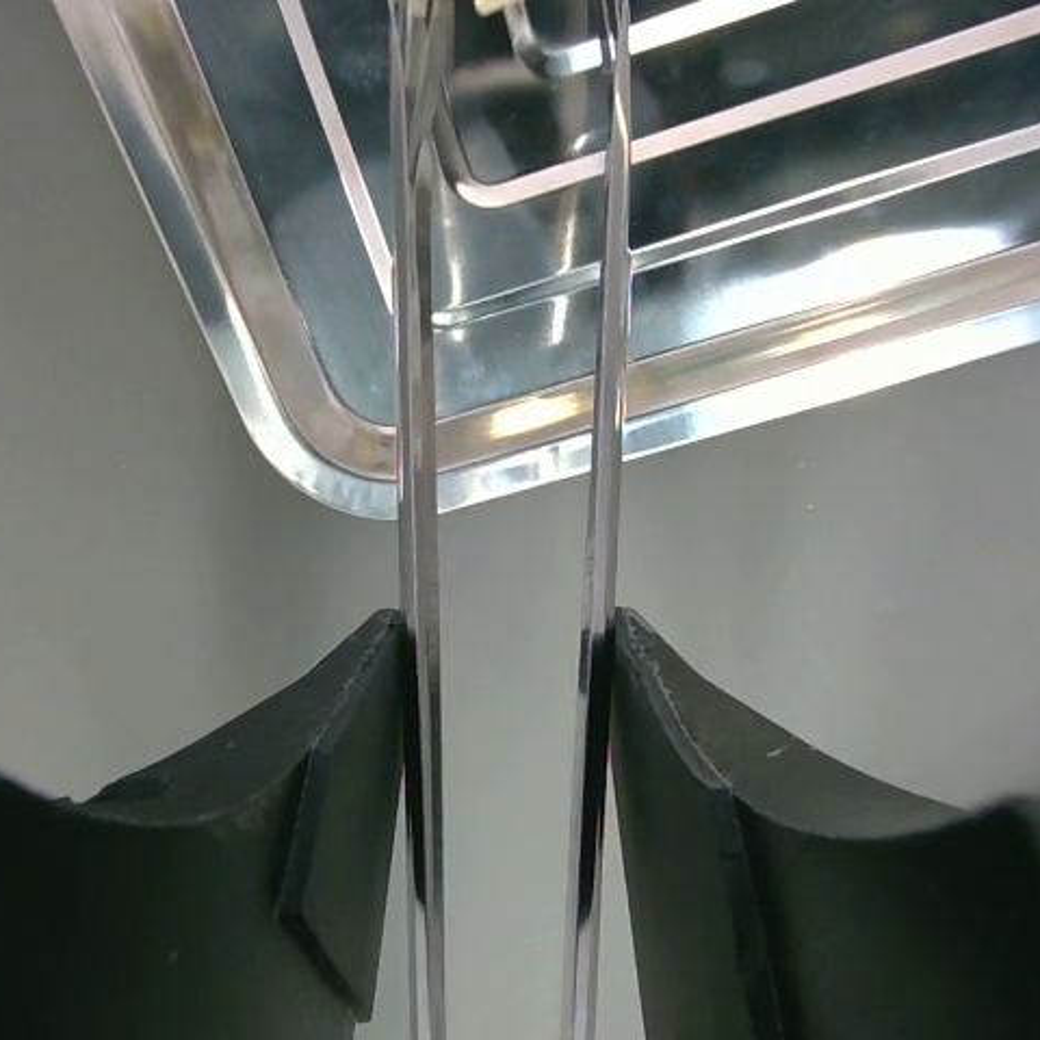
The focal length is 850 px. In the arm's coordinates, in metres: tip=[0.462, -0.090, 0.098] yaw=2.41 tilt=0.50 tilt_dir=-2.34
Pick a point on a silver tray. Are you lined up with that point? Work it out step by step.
Silver tray: pixel (891, 189)
Going straight down, the gripper lands at: (503, 504)
Gap right in the image ≈ 0.087 m
Gap up in the image ≈ 0.072 m
Image right, in the arm's axes = (cos(yaw), sin(yaw)) = (cos(2.41), sin(2.41)) = (-0.744, 0.668)
Image up, in the arm's axes = (-sin(yaw), cos(yaw)) = (-0.668, -0.744)
Move = gap right * image right + gap up * image up = 0.087 * (-0.744, 0.668) + 0.072 * (-0.668, -0.744) = (-0.113, 0.005) m
Goal = tip + move = (0.462, -0.090) + (-0.113, 0.005) = (0.349, -0.085) m
Distance to move = sqrt((-0.113)^2 + 0.005^2) = 0.113 m
Lined up (within 0.02 m)? 0.113 >= 0.02, so no
